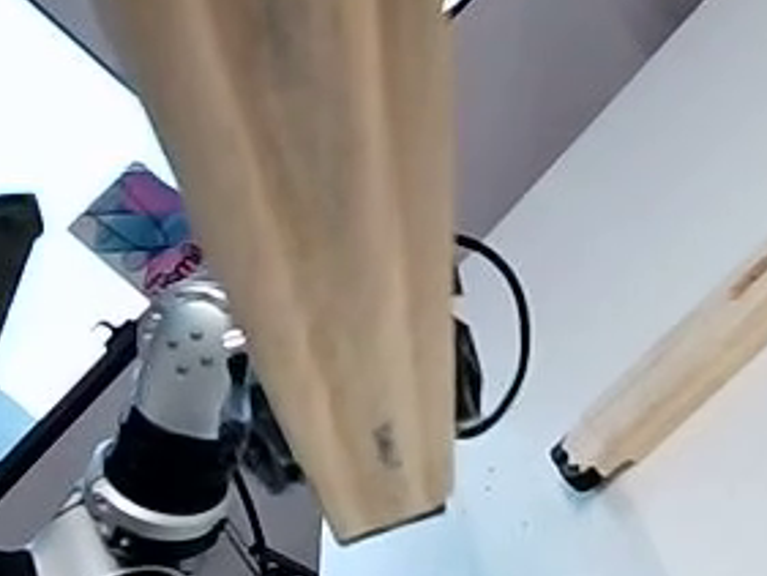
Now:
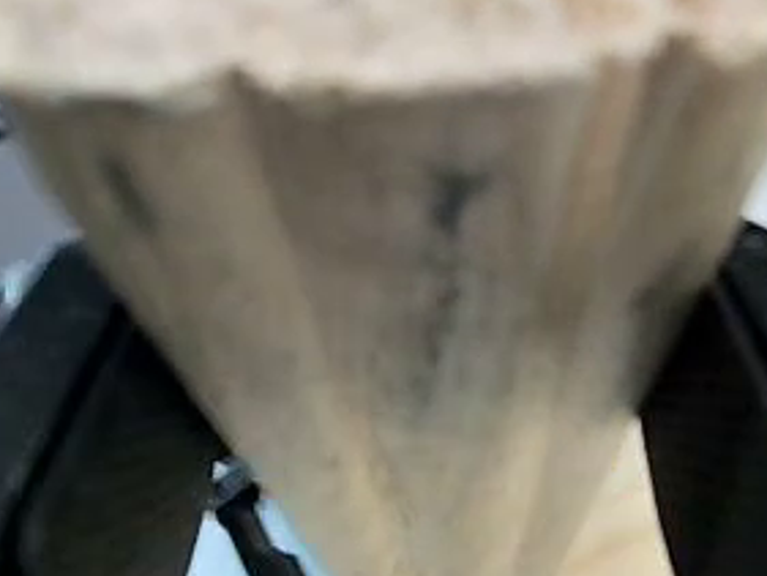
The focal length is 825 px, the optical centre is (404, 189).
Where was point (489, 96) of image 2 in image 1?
moved
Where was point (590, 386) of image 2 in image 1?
moved
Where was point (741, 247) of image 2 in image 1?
on the gripper
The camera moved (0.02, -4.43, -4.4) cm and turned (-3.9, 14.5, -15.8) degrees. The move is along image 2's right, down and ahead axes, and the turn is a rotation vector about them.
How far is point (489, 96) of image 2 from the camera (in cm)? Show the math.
Match in image 1: it moved, so can't triangulate
Depth ≈ 5.3 cm
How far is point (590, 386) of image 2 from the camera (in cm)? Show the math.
Match in image 1: it moved, so can't triangulate
Depth ≈ 7.2 cm
